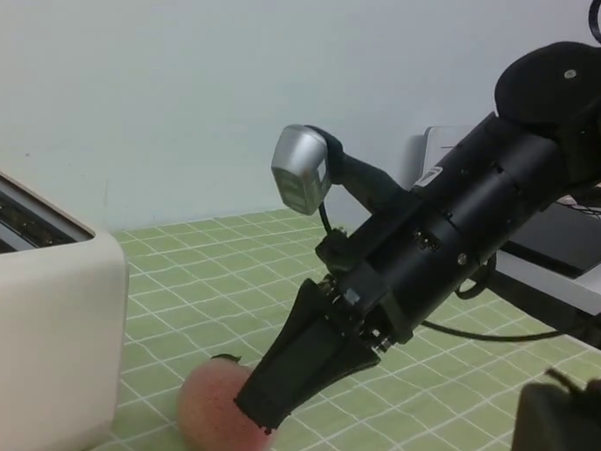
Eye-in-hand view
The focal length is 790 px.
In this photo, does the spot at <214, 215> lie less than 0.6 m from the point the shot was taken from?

no

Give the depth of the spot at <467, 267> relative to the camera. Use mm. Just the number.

427

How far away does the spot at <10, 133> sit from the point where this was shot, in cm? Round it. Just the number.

82

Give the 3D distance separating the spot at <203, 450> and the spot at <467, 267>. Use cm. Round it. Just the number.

23

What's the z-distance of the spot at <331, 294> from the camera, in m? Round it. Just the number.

0.41

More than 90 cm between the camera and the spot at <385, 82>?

yes

